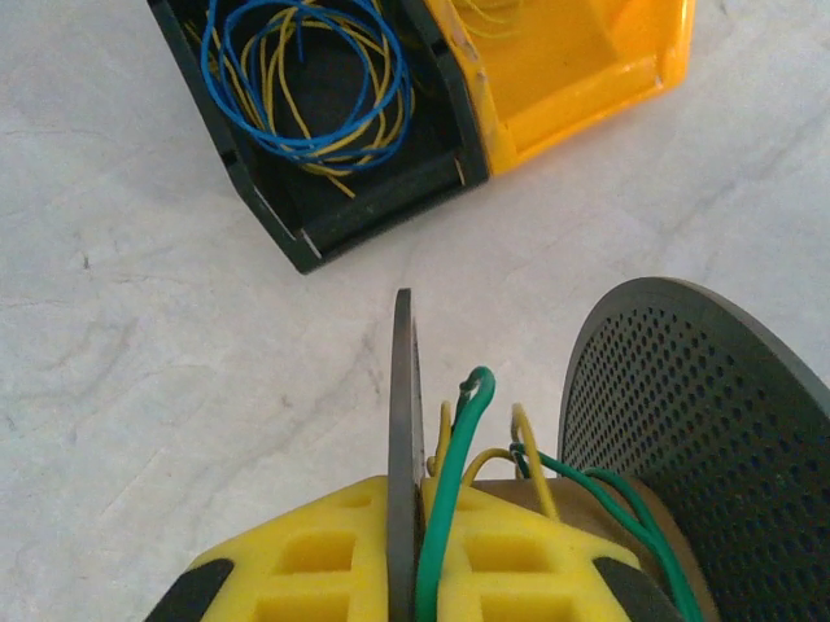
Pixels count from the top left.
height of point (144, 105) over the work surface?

0.0 cm.

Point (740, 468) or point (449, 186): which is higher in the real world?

Point (740, 468).

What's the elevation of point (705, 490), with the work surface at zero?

20.7 cm.

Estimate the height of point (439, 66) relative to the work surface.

7.8 cm.

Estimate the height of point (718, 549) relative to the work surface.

21.0 cm.

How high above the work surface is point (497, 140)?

4.7 cm.

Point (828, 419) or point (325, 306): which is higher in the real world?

Point (828, 419).

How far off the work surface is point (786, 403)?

22.8 cm.

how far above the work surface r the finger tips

22.0 cm.

